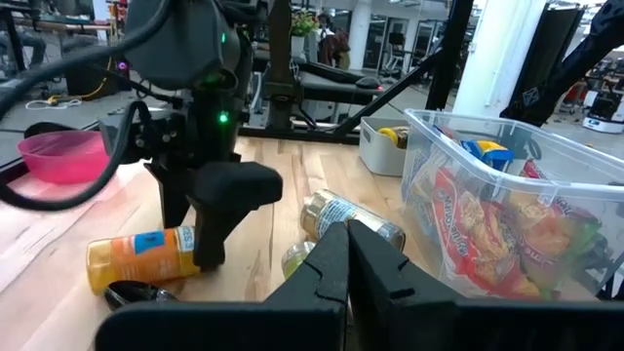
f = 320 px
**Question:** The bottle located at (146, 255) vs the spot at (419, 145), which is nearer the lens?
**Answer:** The bottle located at (146, 255).

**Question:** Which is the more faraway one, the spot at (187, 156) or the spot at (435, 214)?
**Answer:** The spot at (435, 214).

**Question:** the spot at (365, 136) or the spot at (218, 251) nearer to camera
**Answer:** The spot at (218, 251).

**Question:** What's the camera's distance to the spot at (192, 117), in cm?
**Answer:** 25 cm.

